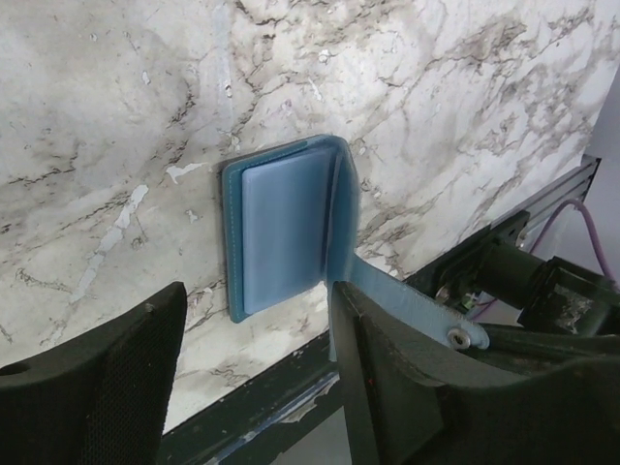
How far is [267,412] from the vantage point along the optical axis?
13.51 inches

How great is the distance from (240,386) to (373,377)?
23.7 cm

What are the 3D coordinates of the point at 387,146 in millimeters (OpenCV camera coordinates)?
(53, -60, 298)

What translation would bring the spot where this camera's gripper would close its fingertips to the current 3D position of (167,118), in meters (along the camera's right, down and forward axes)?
(-0.044, -0.070, 0.031)

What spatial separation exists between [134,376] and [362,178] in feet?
0.748

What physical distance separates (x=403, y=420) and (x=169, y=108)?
0.156 metres

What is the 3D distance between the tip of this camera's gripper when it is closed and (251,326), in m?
0.140

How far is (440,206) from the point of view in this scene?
15.48 inches

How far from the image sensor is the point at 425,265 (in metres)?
0.428

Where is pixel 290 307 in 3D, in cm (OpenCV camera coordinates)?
(-1.5, 5.4, 30.1)

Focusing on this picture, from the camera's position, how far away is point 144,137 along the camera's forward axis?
0.573 ft

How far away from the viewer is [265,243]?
0.796 feet

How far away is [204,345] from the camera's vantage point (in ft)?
0.840

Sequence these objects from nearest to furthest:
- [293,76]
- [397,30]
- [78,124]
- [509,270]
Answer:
[78,124]
[293,76]
[397,30]
[509,270]

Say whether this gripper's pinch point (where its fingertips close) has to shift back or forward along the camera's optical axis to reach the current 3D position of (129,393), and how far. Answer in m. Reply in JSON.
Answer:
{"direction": "back", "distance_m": 0.061}

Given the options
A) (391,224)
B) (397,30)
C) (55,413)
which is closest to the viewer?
(55,413)

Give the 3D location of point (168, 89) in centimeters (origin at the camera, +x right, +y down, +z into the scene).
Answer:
(-6.0, -6.0, 17.3)

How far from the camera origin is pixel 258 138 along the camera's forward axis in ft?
0.712

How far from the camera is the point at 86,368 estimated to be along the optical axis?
0.232 feet

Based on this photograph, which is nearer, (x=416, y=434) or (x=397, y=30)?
(x=416, y=434)

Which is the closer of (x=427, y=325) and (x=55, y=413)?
(x=55, y=413)

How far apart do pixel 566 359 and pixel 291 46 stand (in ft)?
0.598

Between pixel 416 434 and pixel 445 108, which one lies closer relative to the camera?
pixel 416 434

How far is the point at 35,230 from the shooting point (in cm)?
15.9

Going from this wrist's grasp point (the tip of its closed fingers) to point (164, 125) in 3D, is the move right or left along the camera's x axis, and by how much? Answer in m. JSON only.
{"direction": "left", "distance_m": 0.045}

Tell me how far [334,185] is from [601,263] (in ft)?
1.912

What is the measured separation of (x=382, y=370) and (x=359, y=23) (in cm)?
20.5
